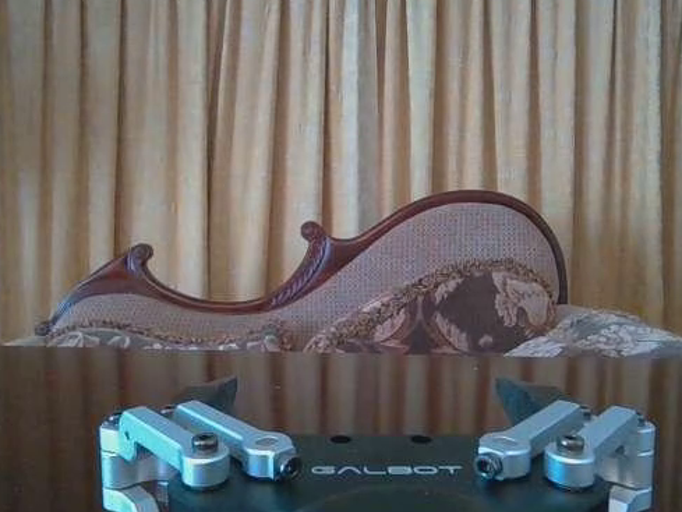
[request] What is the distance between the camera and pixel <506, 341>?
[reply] 4.7 feet.
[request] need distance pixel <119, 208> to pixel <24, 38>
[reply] 2.7 feet.
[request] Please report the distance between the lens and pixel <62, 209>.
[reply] 7.6 feet.
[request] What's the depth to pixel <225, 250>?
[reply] 7.6 feet.
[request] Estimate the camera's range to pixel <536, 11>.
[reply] 7.4 feet.
